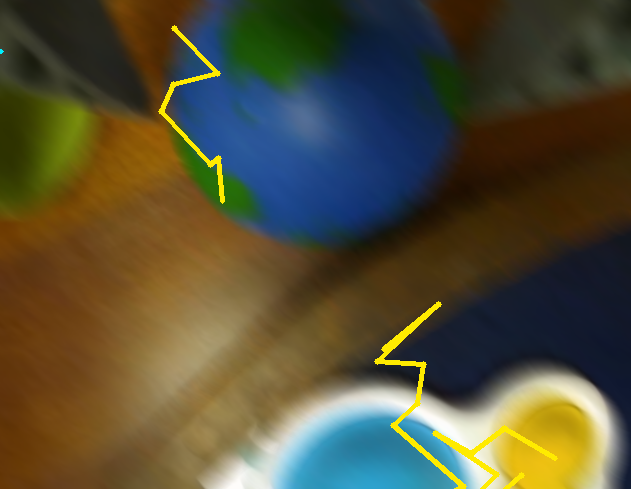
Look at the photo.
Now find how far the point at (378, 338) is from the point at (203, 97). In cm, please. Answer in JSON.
{"value_cm": 5.6}

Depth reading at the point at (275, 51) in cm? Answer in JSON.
{"value_cm": 8.2}

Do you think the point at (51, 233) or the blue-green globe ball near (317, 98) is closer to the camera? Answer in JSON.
{"value": "blue-green globe ball near (317, 98)"}

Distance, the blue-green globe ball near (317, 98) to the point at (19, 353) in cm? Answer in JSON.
{"value_cm": 12.2}

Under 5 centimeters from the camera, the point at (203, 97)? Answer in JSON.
{"value": false}

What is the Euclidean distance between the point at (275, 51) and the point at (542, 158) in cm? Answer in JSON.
{"value_cm": 9.8}

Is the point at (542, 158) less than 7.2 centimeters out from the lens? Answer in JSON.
{"value": false}

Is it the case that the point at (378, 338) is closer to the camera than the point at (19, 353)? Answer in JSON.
{"value": true}

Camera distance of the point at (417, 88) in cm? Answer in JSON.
{"value_cm": 8.8}

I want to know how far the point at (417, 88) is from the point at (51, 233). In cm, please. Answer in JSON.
{"value_cm": 11.7}

